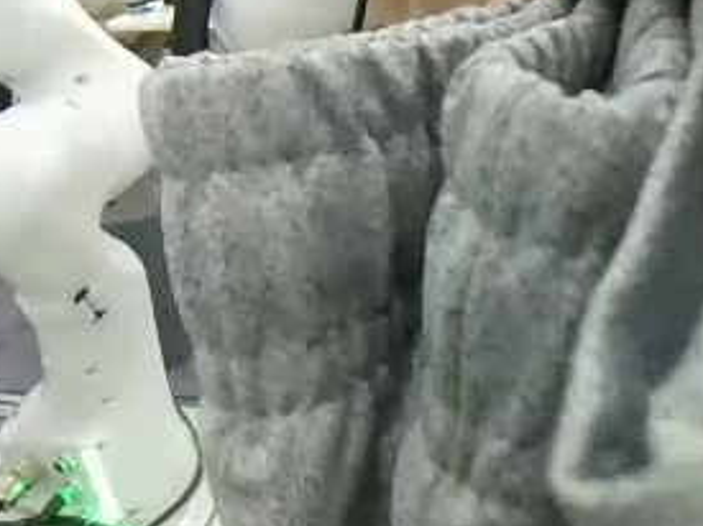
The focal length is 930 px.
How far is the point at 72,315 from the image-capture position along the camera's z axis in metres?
0.726

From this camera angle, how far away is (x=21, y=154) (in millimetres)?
635

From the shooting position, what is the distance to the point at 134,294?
0.766 m

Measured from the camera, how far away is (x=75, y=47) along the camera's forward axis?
70.9 centimetres

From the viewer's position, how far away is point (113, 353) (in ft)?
2.515

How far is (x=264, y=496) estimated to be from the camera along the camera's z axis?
0.354 ft

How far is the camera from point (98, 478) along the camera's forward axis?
789 millimetres

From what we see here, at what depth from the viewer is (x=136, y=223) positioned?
7.442 ft

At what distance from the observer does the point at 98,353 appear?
0.757 metres
